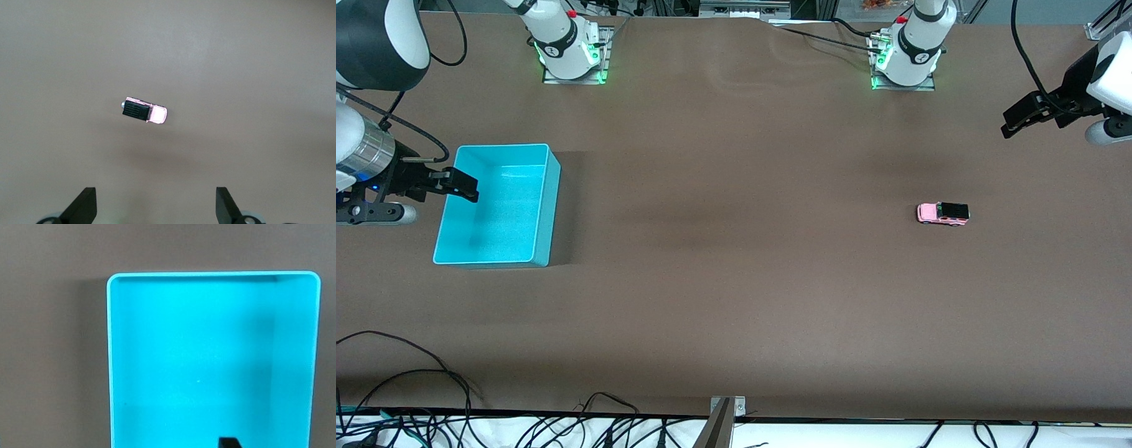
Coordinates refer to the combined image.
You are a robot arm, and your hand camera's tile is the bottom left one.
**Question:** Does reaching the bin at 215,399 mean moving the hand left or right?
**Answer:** That's right.

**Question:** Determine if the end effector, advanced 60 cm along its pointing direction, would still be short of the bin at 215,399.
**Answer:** No

